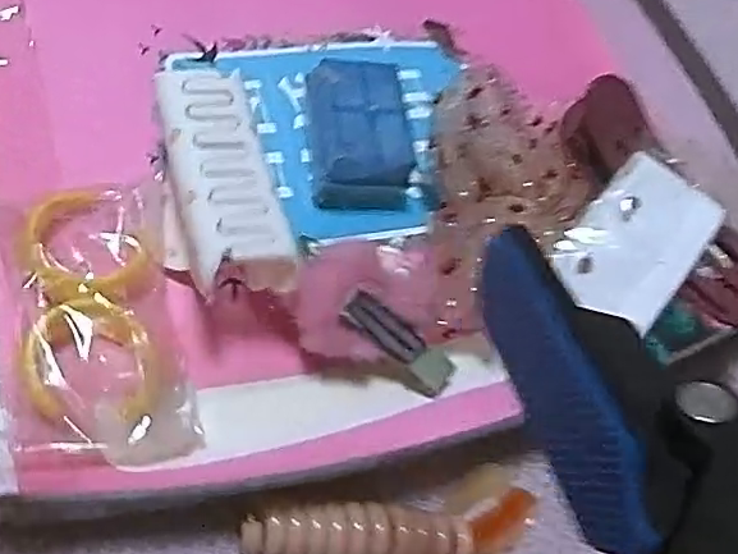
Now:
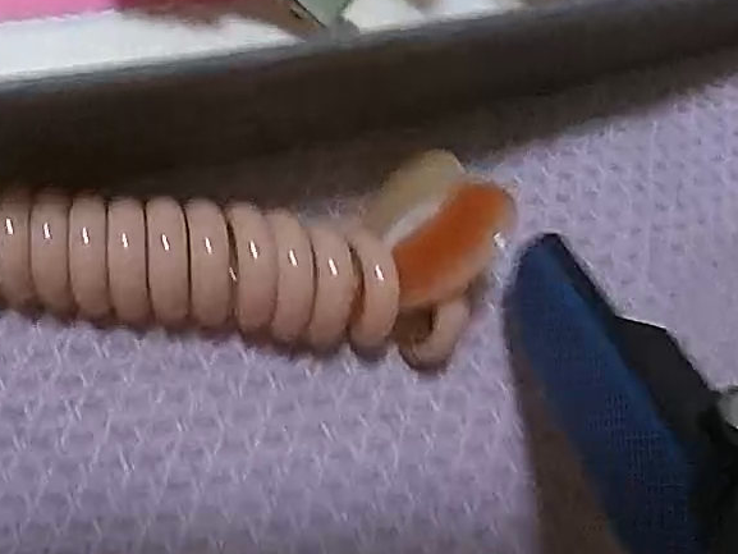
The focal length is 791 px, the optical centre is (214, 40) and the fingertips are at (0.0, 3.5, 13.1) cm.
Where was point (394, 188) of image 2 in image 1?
[470, 484]
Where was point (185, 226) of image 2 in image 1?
[365, 522]
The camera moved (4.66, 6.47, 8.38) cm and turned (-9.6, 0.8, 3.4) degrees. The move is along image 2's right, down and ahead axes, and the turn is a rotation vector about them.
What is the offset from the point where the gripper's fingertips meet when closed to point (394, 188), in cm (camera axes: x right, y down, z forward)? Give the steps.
Match in image 1: (470, 484)
Lens distortion: too large to triangulate
Depth ≈ 12.3 cm
Right of the camera = (x − centre x) × depth / focal length = (394 − 214) × 12.3 / 791 = 2.8 cm
Down from the camera = (y − centre y) × depth / focal length = (188 − 40) × 12.3 / 791 = 2.3 cm
From the fingertips = (right, down, depth) − fingertips = (2.8, 2.3, 12.3) − (0.0, 3.5, 13.1) = (2.8, -1.2, -0.8) cm
Is that point where the fingertips would close? maybe
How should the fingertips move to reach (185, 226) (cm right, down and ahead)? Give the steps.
Match in image 1: (365, 522)
Lens distortion: too large to triangulate
Depth ≈ 10.7 cm
Right of the camera = (x − centre x) × depth / focal length = (185 − 214) × 10.7 / 791 = -0.4 cm
Down from the camera = (y − centre y) × depth / focal length = (226 − 40) × 10.7 / 791 = 2.5 cm
From the fingertips = (right, down, depth) − fingertips = (-0.4, 2.5, 10.7) − (0.0, 3.5, 13.1) = (-0.4, -1.0, -2.4) cm
Is that point where the fingertips would close? maybe
